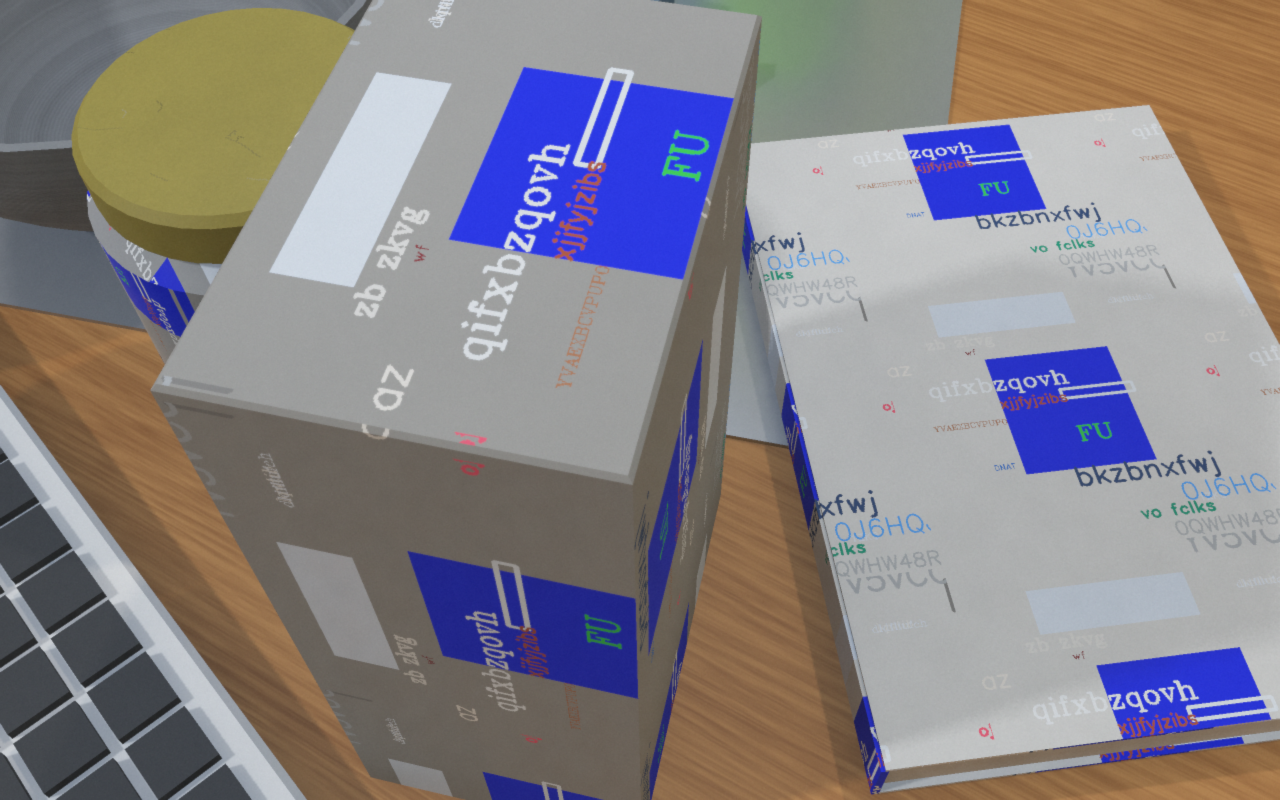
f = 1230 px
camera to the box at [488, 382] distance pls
0.170 metres
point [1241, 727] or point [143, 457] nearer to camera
Point [1241, 727]
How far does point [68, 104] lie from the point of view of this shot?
0.439 metres
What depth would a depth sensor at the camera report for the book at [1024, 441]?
0.338 metres
